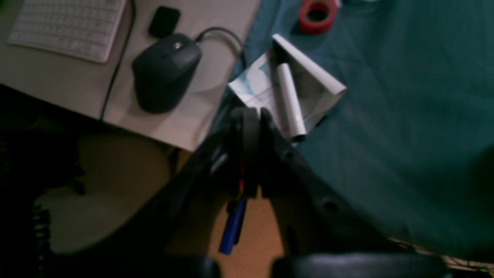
To push the mouse @ (165,64) toward the marker @ (288,91), should I put my hand on the right or left side of the mouse @ (165,64), as seen from the camera?
[A] left
[B] right
A
Placing cropped thumbnails of the red tape roll @ (319,14) and the mouse @ (165,64) side by side in their original left-to-right order, which would be at the left end, the mouse @ (165,64) or the red tape roll @ (319,14)?
[A] the red tape roll
[B] the mouse
B
If a banner gradually covered the image from the top down, which of the red tape roll @ (319,14) or the mouse @ (165,64) would be hidden first?
[A] the red tape roll
[B] the mouse
A
